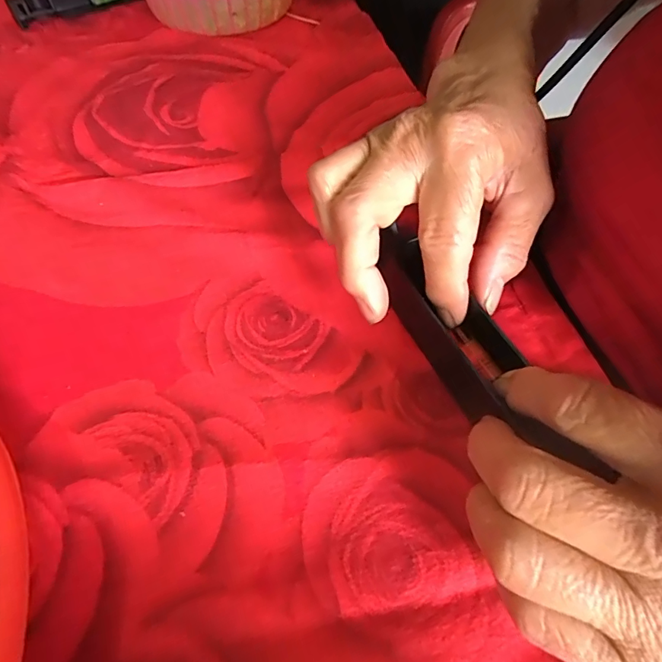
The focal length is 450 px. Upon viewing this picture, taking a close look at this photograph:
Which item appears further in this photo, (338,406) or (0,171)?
(0,171)

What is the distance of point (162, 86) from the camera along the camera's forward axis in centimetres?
36.2

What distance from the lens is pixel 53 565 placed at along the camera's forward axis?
0.17m

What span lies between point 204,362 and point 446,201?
0.13 meters

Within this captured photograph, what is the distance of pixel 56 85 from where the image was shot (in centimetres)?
36.2

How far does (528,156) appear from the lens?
199 mm

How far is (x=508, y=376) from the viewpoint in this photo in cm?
18.4

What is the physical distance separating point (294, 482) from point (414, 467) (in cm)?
4.9

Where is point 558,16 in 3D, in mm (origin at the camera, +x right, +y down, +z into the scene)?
(160, -222, 297)

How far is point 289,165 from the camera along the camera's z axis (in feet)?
0.97

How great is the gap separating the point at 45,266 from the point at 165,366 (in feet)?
0.32

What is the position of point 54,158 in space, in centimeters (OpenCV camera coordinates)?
(-19.3, -12.1, 30.3)

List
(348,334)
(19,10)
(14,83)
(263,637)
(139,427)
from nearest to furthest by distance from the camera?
(263,637), (139,427), (348,334), (14,83), (19,10)

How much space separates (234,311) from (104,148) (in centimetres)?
18.1

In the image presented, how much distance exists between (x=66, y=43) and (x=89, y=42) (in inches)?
0.80

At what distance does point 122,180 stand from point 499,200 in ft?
0.76

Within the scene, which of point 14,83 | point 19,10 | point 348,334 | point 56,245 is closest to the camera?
point 348,334

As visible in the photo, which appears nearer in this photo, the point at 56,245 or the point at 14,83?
the point at 56,245

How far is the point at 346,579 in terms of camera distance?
165 mm

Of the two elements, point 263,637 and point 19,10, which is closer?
point 263,637

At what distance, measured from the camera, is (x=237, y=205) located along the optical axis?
279 mm

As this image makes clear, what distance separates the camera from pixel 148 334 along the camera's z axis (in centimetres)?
22.6

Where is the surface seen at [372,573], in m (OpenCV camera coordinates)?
(0.015, 0.086, 0.167)
